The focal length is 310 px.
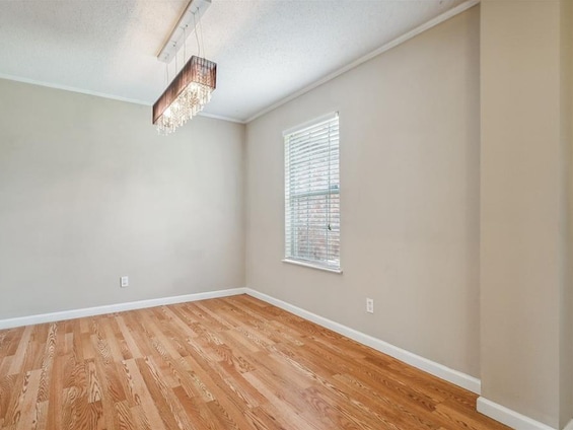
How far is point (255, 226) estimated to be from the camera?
15.1 feet

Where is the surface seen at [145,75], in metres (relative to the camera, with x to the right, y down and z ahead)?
(-1.48, -1.46, 3.22)

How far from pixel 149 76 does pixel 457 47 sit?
2855mm

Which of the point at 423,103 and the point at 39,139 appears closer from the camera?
the point at 423,103

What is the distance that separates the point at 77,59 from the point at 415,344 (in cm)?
390

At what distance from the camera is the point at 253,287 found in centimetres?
466

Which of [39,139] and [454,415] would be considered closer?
[454,415]

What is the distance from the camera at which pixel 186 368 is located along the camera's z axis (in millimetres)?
2393

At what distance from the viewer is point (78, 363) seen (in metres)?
2.45

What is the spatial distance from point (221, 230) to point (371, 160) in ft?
8.57

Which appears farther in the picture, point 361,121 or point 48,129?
point 48,129

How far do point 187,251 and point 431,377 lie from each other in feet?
10.6

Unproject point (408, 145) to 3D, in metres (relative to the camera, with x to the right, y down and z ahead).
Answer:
(0.97, -0.56, 2.54)

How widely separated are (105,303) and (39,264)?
2.78ft

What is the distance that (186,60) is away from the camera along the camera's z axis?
114 inches

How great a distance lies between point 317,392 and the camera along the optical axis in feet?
6.87

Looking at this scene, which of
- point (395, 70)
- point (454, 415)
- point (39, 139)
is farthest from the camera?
point (39, 139)

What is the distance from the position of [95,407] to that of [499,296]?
2522 millimetres

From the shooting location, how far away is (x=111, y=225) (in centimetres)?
377

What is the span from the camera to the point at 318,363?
2507 mm

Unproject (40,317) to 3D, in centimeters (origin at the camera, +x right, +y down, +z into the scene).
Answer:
(-274, 114, 336)

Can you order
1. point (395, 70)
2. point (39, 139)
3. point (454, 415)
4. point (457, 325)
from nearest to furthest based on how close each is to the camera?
point (454, 415) → point (457, 325) → point (395, 70) → point (39, 139)

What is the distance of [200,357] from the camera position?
2587 millimetres
